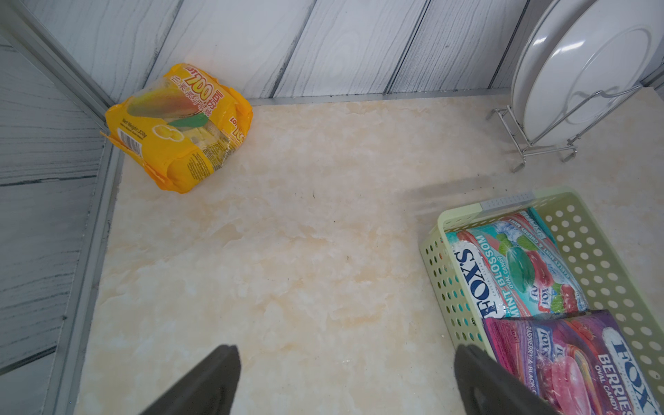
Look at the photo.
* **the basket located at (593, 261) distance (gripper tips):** 38 centimeters
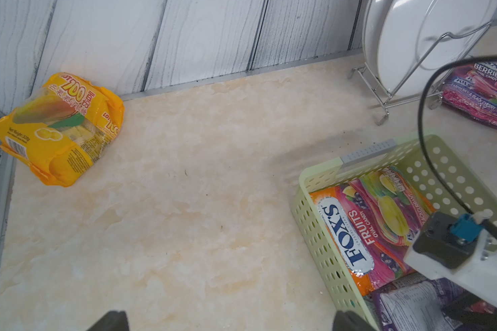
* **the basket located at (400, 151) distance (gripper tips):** 34 centimeters
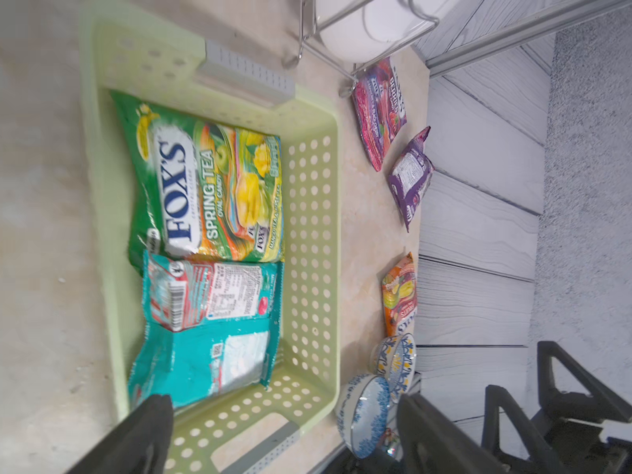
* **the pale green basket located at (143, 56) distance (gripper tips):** 18 centimeters
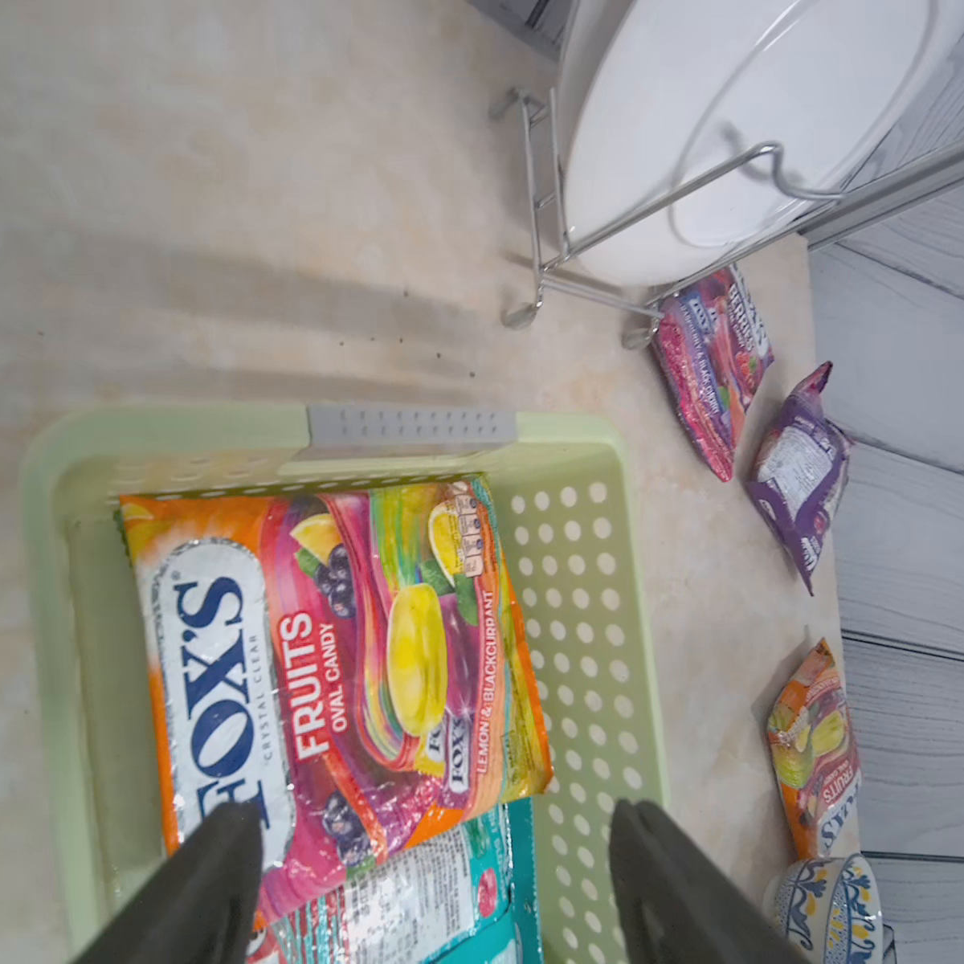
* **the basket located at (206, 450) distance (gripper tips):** 9 centimeters
